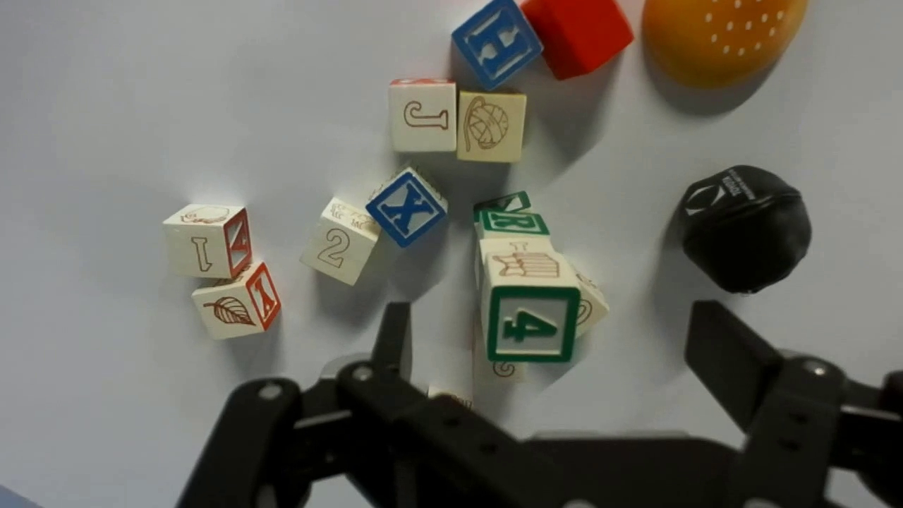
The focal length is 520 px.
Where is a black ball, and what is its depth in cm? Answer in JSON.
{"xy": [747, 228], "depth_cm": 23.8}
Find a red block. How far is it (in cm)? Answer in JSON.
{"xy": [578, 31], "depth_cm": 21.5}
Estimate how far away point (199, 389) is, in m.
0.332
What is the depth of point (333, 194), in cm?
27.8
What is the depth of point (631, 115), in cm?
26.2
